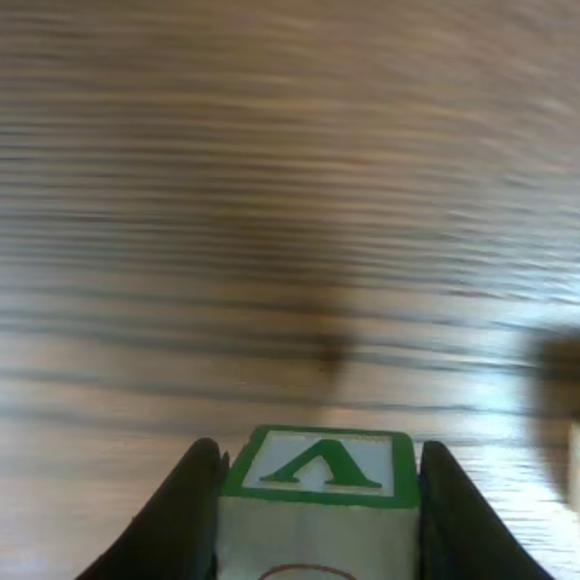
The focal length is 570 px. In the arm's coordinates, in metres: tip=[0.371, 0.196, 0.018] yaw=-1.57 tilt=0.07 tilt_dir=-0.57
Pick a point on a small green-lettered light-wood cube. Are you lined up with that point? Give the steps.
Small green-lettered light-wood cube: pixel (318, 494)
Spot straight below the gripper: (315, 473)
Error right in the picture ≈ 0.000 m
Error up in the picture ≈ 0.009 m (measured parallel to the ground, though from here the point appears below the landing spot)
Picture right, in the arm's axes = (cos(yaw), sin(yaw)) = (cos(-1.57), sin(-1.57)) = (0.001, -1.000)
Picture up, in the arm's axes = (-sin(yaw), cos(yaw)) = (1.000, 0.001)
Move = error right × picture right + error up × picture up = 0.000 × (0.001, -1.000) + 0.009 × (1.000, 0.001) = (0.009, 0.000) m
Target = tip + move = (0.371, 0.196) + (0.009, 0.000) = (0.380, 0.196) m
Distance to move = √(0.009² + 0.000²) = 0.009 m
Lined up (within 0.02 m)? 0.009 < 0.02, so yes
